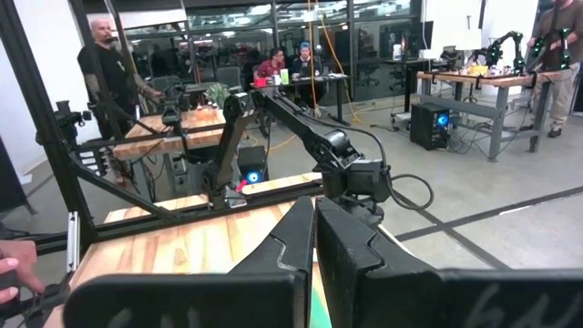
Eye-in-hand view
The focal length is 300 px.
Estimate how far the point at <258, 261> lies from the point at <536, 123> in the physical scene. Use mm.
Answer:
4078 millimeters
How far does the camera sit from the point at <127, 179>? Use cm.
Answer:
193.1 centimeters
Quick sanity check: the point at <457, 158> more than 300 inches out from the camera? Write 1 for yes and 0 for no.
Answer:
0
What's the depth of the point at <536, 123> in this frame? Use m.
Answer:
3.135 meters
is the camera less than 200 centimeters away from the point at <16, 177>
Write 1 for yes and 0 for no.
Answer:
0
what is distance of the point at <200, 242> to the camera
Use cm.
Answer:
78.6 centimeters
